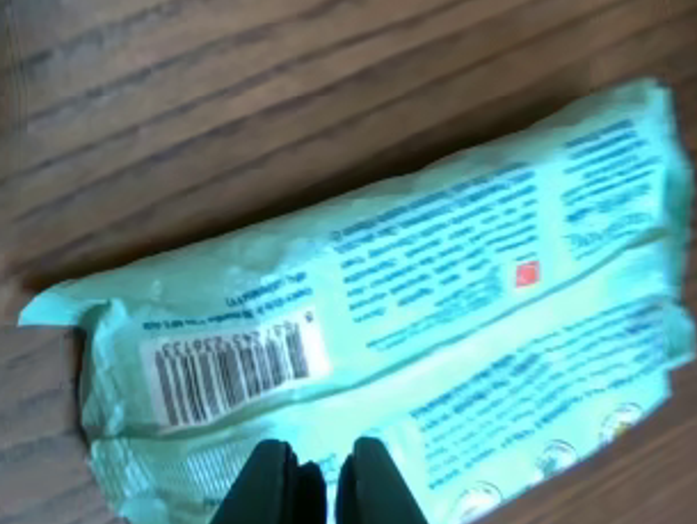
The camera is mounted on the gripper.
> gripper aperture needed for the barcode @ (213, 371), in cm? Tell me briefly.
1.2cm, roughly.
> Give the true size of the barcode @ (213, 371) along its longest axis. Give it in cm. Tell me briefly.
Roughly 2.8cm at its longest.
